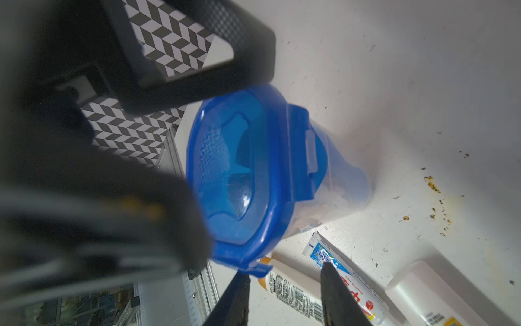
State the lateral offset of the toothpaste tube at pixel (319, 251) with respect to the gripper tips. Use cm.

Right: 4.8 cm

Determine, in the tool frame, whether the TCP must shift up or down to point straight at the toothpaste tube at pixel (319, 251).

Down

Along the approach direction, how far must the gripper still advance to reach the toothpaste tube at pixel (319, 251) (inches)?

Roughly 3.1 in

